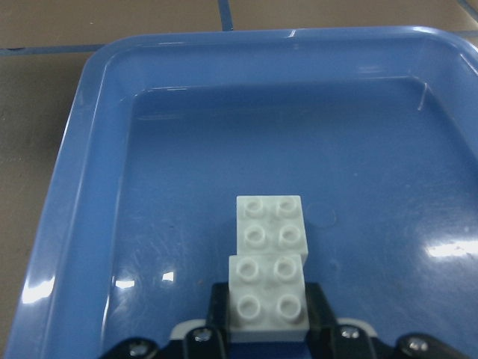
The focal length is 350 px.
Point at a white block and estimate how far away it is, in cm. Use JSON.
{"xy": [271, 227], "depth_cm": 16.1}
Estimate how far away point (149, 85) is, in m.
0.25
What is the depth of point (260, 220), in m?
0.16
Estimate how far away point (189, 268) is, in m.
0.17
